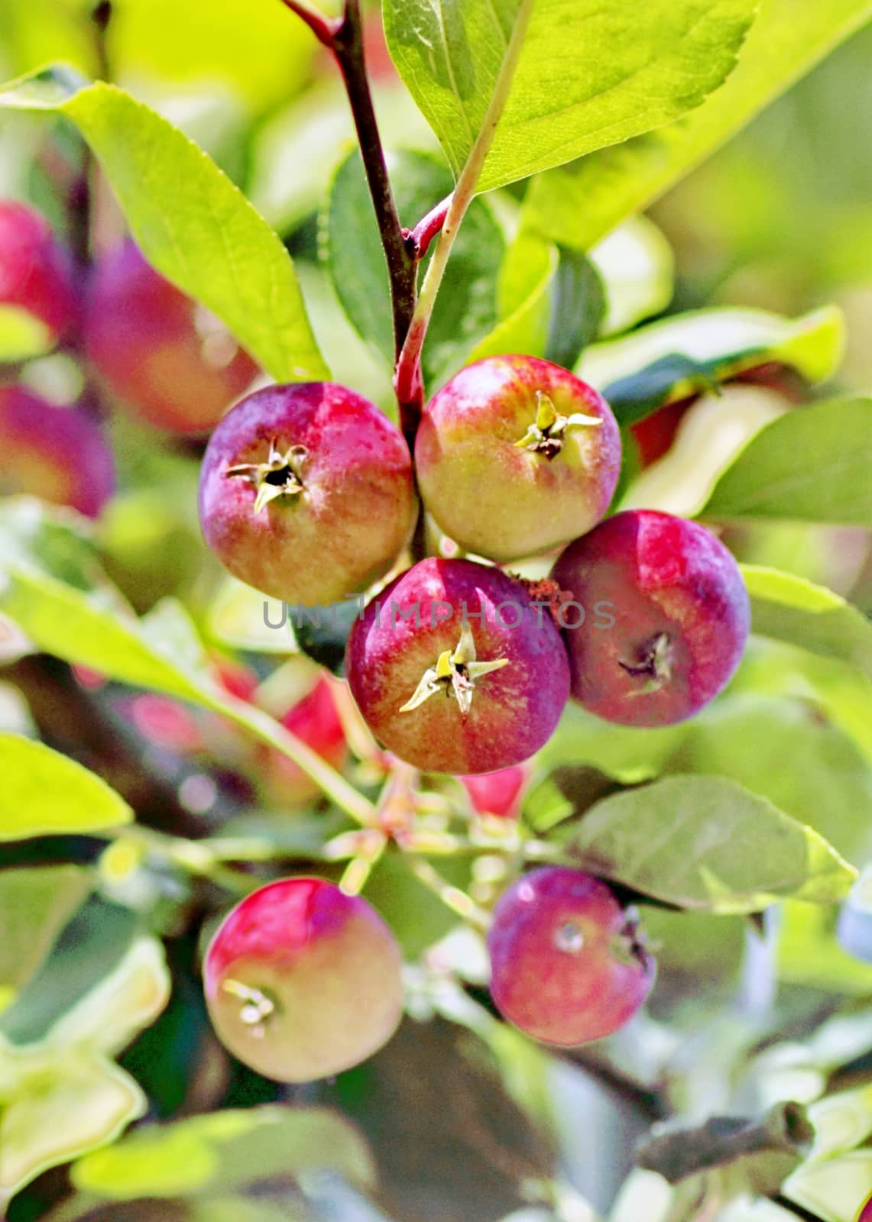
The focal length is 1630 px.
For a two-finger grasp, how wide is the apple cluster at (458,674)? 0.081 m
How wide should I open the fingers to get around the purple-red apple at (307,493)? 0.034 m
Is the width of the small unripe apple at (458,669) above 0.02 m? Yes
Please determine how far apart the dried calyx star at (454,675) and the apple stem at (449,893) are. 0.104 m
